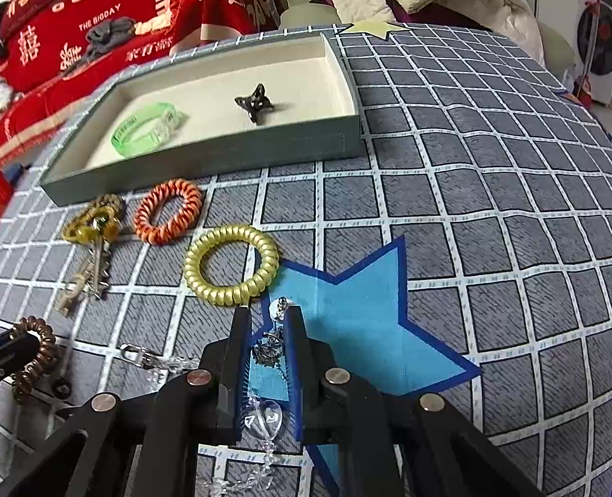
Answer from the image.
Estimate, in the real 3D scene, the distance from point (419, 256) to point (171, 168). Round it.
Around 18 cm

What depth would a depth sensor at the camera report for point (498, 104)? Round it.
Around 25 cm

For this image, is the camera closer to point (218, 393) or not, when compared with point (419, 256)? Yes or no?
Yes

